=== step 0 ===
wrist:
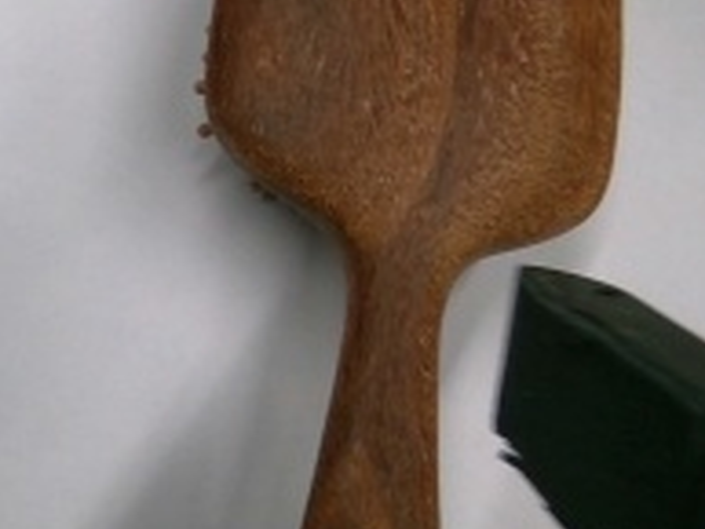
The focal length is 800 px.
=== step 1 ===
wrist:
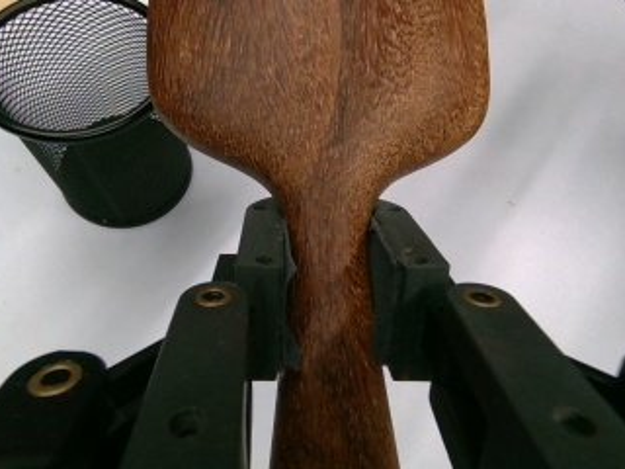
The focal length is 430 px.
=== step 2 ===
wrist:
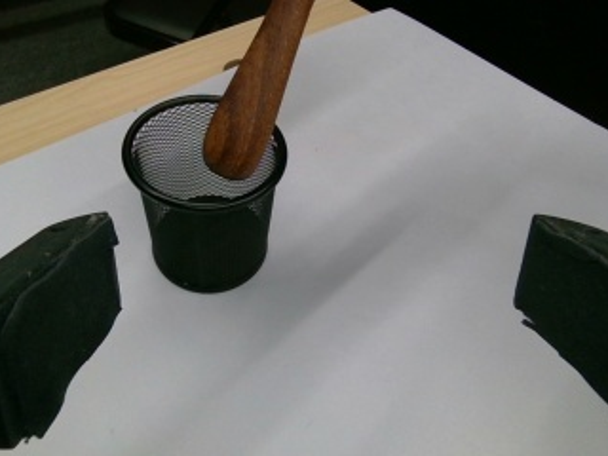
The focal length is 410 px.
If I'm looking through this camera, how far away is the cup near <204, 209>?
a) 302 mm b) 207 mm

b)

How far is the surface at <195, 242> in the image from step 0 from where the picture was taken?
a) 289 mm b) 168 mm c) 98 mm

b)

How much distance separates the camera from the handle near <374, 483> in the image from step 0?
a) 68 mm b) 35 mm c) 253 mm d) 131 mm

d)

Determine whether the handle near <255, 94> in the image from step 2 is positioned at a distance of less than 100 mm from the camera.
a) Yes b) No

b)

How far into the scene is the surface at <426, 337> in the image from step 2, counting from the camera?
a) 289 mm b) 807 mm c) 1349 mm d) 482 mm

a)

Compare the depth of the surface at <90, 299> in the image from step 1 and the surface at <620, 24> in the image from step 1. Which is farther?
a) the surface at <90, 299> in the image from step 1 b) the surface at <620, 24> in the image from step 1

b)

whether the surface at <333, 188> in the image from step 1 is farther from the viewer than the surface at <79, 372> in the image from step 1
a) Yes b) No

a)

